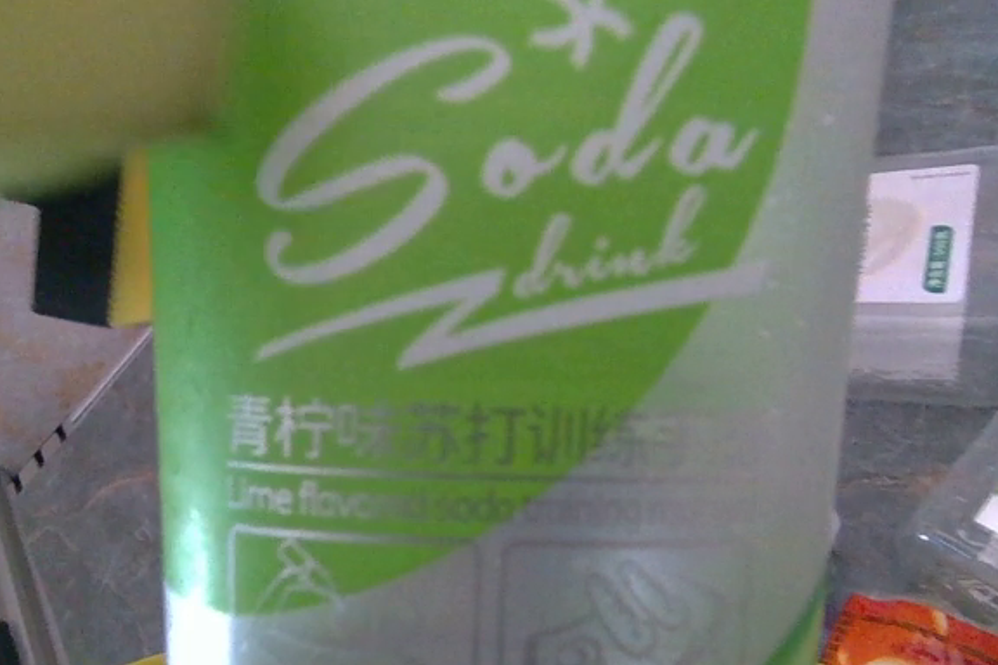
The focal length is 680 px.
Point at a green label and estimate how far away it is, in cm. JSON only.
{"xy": [458, 220], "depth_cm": 4.8}
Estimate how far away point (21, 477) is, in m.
0.602
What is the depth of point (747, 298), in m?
0.050
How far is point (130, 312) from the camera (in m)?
0.129
